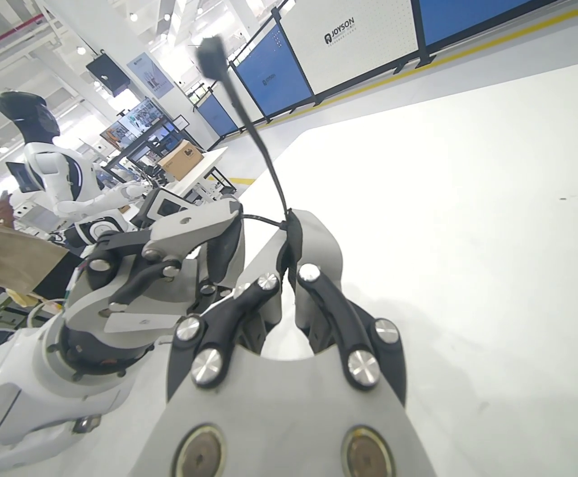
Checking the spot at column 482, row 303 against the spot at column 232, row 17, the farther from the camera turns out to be the spot at column 232, row 17.
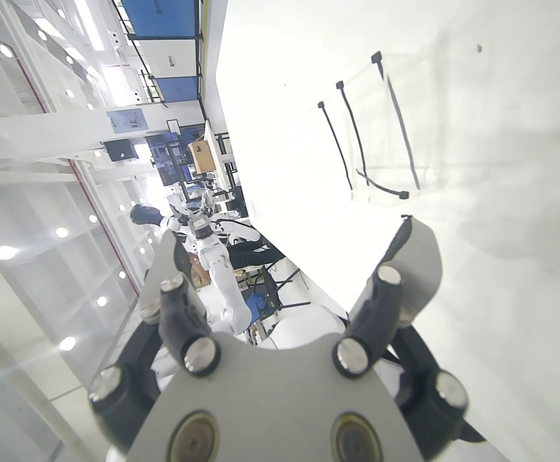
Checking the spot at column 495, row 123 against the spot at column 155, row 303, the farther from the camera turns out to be the spot at column 495, row 123.
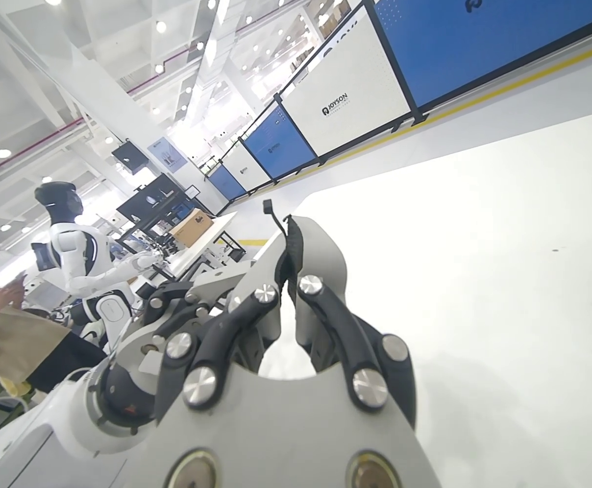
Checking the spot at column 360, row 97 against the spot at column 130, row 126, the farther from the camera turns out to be the spot at column 130, row 126.
